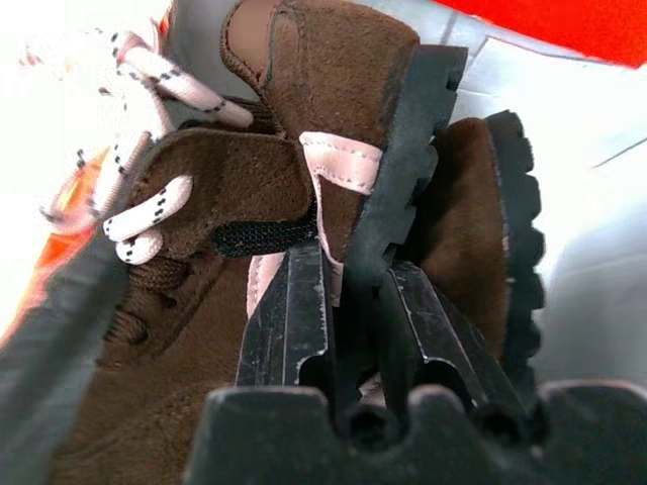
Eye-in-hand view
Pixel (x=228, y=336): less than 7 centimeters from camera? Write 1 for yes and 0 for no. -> 0
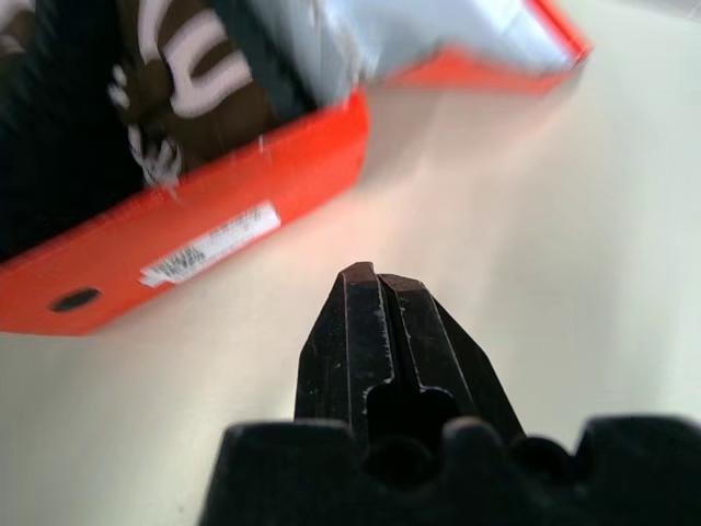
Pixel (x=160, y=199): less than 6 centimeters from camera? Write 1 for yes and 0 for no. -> 0
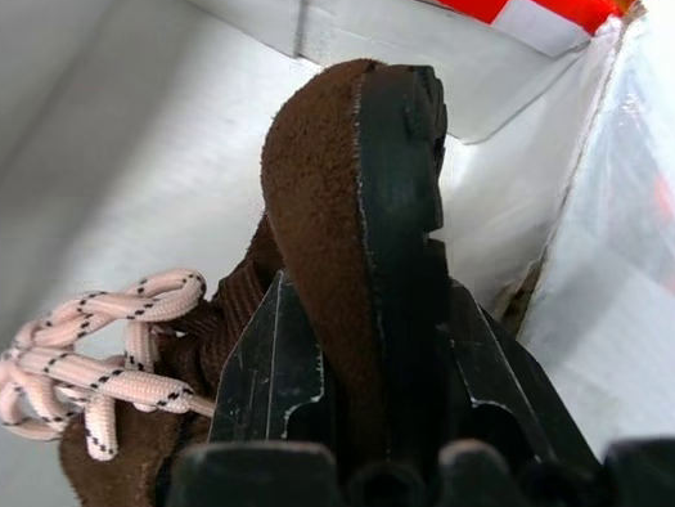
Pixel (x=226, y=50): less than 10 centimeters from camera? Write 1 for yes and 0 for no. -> 0
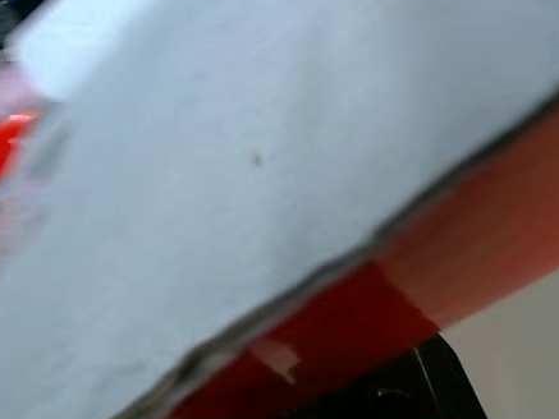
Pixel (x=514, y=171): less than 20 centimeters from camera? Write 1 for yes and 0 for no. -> 1
